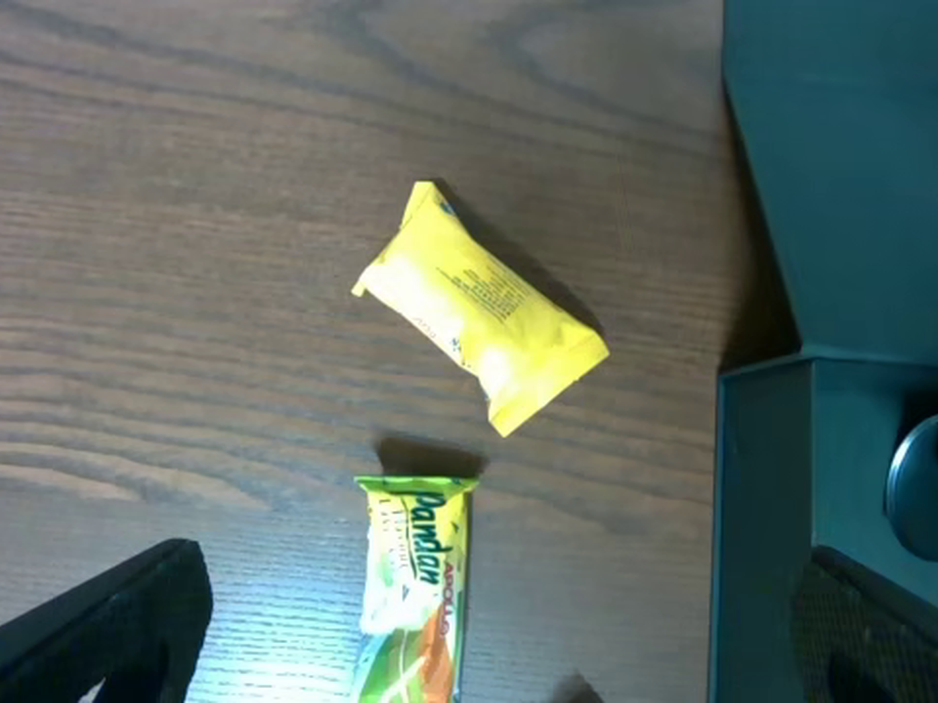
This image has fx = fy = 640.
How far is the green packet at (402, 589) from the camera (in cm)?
29.4
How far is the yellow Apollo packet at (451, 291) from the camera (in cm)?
29.3
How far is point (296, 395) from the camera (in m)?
0.306
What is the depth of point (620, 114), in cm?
33.5
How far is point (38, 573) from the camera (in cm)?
28.8
